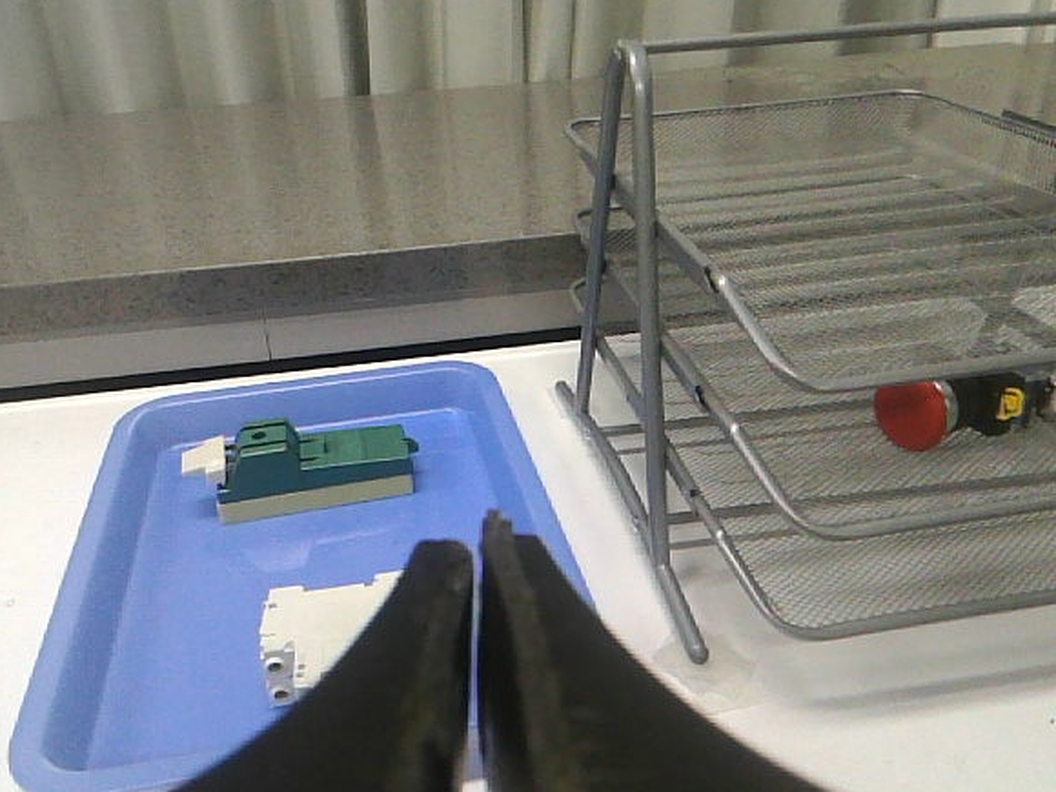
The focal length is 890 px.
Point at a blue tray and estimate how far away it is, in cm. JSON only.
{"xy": [148, 692], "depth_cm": 43.4}
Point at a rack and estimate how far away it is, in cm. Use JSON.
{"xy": [807, 255], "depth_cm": 50.2}
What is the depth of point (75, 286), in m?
0.661
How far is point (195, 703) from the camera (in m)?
0.427
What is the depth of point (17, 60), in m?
1.159
